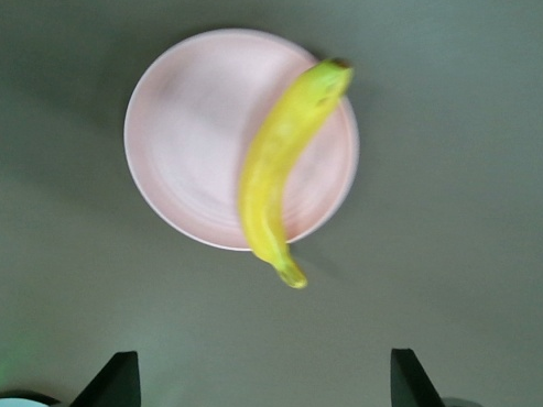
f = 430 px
Prompt: Where in the image do you see the banana, and how far from the camera (in meters)? If it isn't there, say NOT_FOUND.
Response: (281, 163), 0.34m

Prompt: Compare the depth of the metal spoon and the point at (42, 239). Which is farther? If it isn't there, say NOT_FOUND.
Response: NOT_FOUND

Prompt: In this image, which is closer: the point at (97, 117) or the point at (401, 402)?
Response: Of the point at (97, 117) and the point at (401, 402), the lower depth value goes to the point at (401, 402).

Prompt: Estimate the camera's range to the point at (154, 248). A rough figure will do.
Response: The depth at the point at (154, 248) is 0.44m.

